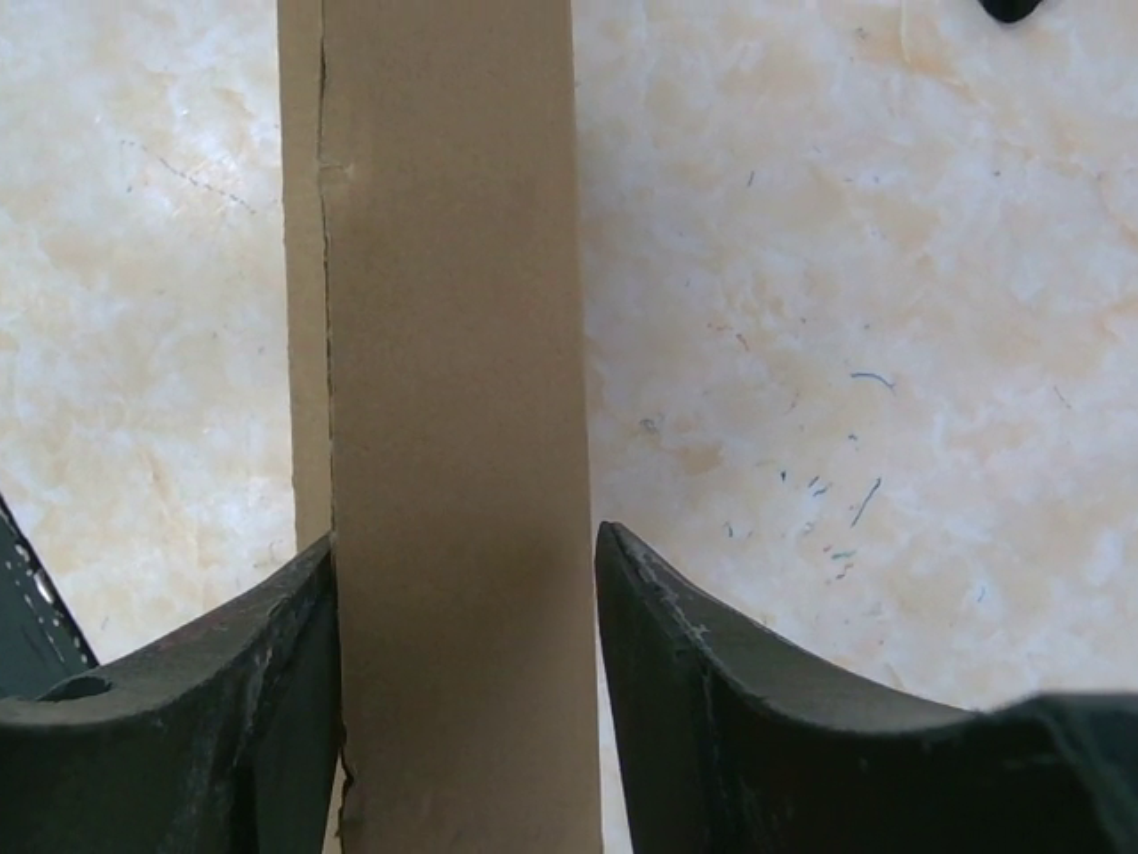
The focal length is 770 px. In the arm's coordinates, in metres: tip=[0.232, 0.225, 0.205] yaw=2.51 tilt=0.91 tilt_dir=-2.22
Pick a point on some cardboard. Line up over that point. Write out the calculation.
Cardboard: pixel (434, 114)
Where the gripper would land: (479, 538)
Offset right in the picture ≈ -0.008 m
Offset up in the picture ≈ 0.076 m
Picture right, in the arm's axes = (cos(yaw), sin(yaw)) = (cos(2.51), sin(2.51)) = (-0.807, 0.590)
Picture up, in the arm's axes = (-sin(yaw), cos(yaw)) = (-0.590, -0.807)
Move = offset right × picture right + offset up × picture up = -0.008 × (-0.807, 0.590) + 0.076 × (-0.590, -0.807) = (-0.038, -0.066) m
Goal = tip + move = (0.232, 0.225) + (-0.038, -0.066) = (0.194, 0.159) m
Length of the move = √((-0.038)² + (-0.066)²) = 0.076 m
Already lined up (within 0.02 m)? 0.076 ≥ 0.02, so no
